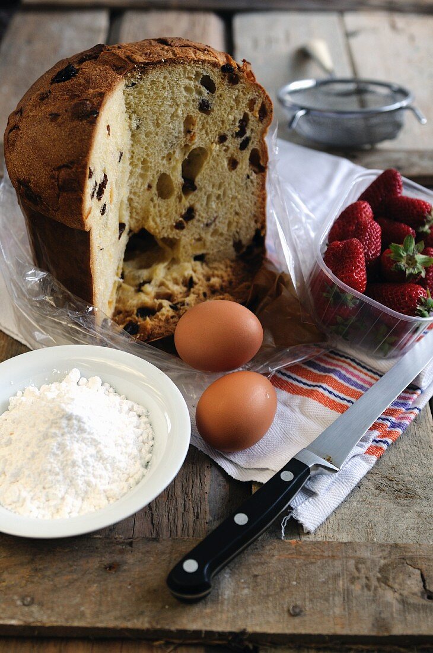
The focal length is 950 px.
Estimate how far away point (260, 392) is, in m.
0.521
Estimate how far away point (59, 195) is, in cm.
53.6
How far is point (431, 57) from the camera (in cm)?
93.0
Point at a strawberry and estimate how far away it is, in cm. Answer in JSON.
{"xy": [334, 306], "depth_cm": 58.8}
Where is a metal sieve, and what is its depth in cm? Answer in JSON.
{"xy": [347, 110], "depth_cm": 76.2}
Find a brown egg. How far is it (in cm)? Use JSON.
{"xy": [217, 335], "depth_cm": 54.4}
